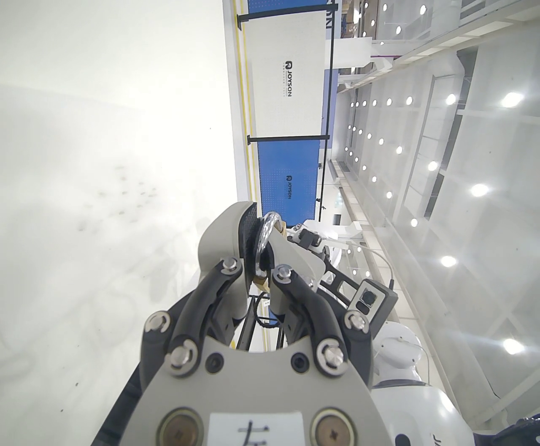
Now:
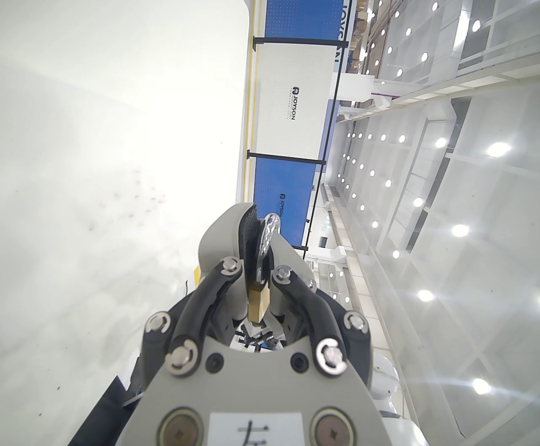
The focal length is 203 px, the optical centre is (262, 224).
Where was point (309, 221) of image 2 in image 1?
[319, 200]
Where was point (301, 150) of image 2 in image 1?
[302, 127]
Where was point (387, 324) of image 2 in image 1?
[411, 294]
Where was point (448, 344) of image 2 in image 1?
[475, 308]
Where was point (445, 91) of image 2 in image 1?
[449, 43]
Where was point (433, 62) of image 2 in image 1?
[433, 14]
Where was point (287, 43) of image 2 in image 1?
[273, 16]
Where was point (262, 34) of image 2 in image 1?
[246, 11]
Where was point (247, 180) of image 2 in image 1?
[251, 167]
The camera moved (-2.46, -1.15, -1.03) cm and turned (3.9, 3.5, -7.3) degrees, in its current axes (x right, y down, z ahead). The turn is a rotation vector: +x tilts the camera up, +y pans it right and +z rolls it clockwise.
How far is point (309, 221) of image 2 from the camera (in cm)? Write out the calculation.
In image 1: (319, 200)
Lens distortion: small
With the camera's turn undone = (319, 200) rotated by (-3.9, -3.5, 7.3) degrees = (307, 221)
Shift in x = 307 - 309 = -2 px, too small to triangulate
Depth by eye ≈ 350.1 cm
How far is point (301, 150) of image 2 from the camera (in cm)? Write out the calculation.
In image 1: (302, 127)
Lens distortion: small
With the camera's turn undone = (302, 127) rotated by (-3.9, -3.5, 7.3) degrees = (299, 149)
Shift in x = 299 - 301 = -2 px, too small to triangulate
Depth by eye ≈ 297.2 cm
